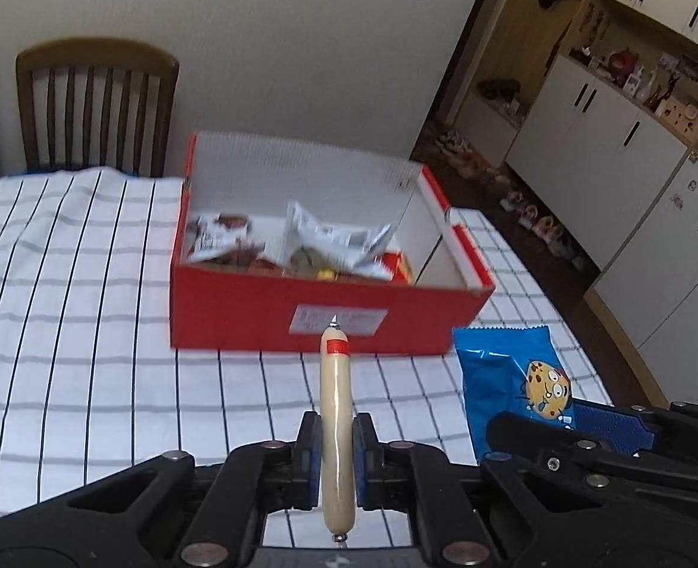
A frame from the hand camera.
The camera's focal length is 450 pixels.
(1) Is the spot at x=449, y=160 farther from the camera than the spot at x=483, y=361, or is it the other way around?
Solution: The spot at x=449, y=160
(2) What is the distance between the camera and the spot at x=323, y=221?
Solution: Approximately 0.56m
(3) What is the distance between the camera and the spot at x=682, y=207?
Solution: Approximately 1.55m
(4) How far from the camera would you say the spot at x=104, y=92 is?
Solution: Approximately 0.93m
